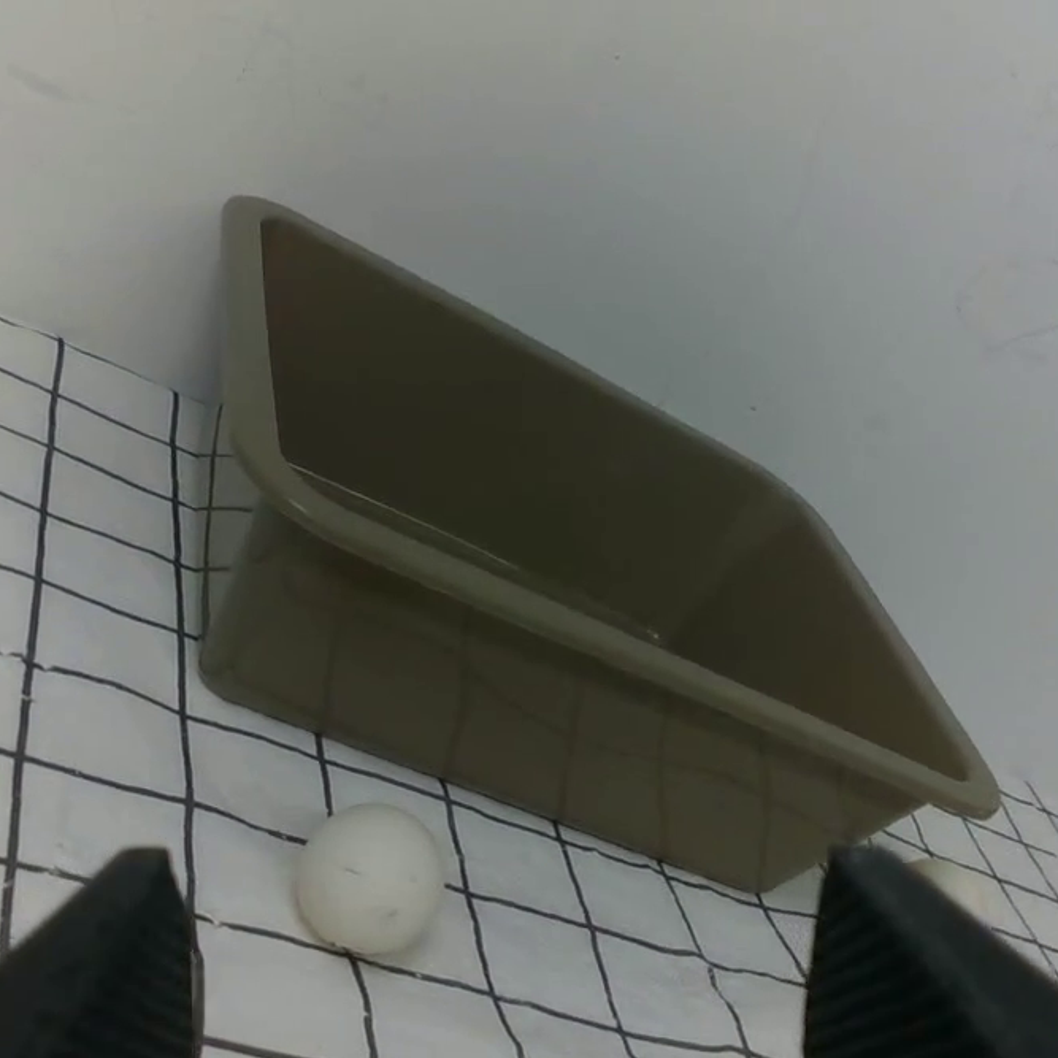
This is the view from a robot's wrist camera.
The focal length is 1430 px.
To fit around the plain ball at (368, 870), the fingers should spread 4 cm.
